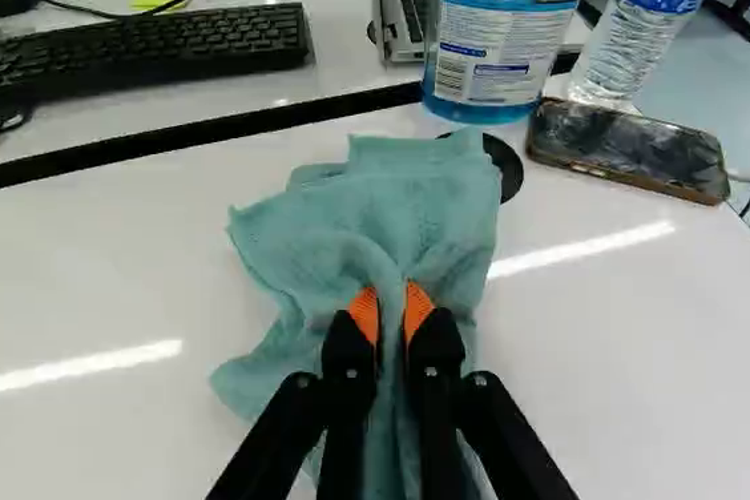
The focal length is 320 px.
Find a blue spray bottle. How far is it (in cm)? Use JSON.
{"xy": [491, 36], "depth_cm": 23.5}
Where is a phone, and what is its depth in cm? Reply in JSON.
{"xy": [629, 153], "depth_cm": 27.1}
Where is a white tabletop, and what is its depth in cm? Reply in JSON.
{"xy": [111, 275], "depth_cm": 22.9}
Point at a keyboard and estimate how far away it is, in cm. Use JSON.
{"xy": [136, 44], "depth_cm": 31.9}
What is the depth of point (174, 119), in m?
0.31
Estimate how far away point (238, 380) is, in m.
0.17
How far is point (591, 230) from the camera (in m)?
0.25
